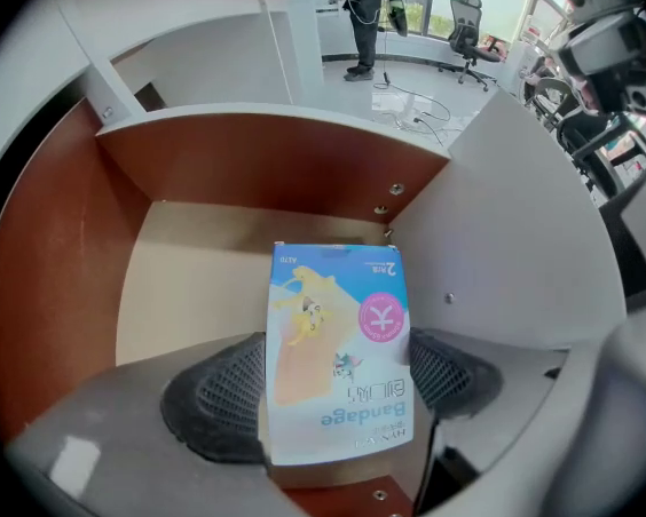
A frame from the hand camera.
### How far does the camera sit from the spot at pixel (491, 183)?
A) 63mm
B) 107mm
A

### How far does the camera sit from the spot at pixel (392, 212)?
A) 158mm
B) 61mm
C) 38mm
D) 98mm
A

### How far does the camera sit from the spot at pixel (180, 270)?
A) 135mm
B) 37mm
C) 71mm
A

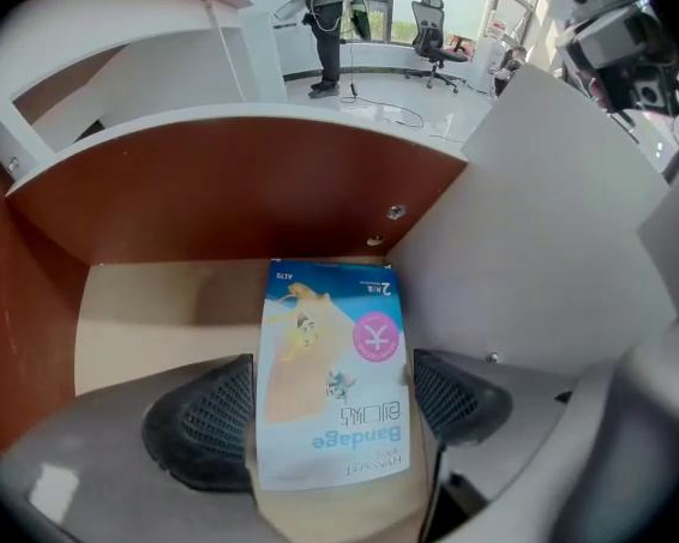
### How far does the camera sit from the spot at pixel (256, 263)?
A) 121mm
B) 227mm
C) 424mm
A

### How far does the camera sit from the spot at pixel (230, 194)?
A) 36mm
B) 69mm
B

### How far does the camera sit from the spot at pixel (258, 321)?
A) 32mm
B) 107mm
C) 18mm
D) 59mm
B

